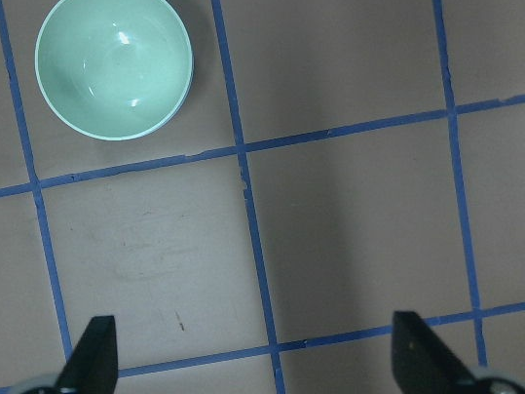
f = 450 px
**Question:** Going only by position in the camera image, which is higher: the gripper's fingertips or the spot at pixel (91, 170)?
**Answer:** In the camera image, the spot at pixel (91, 170) appears higher than the gripper's fingertips.

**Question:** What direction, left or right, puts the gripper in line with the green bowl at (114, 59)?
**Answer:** Hmm, left.

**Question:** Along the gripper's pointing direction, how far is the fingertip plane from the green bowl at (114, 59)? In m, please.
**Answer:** Estimated 0.354 meters.

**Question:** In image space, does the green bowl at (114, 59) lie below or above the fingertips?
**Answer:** The green bowl at (114, 59) appears above the fingertips in the photo.

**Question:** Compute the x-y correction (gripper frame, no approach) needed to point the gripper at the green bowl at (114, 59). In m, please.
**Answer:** You'd move 0.127 meters left and 0.130 meters up.

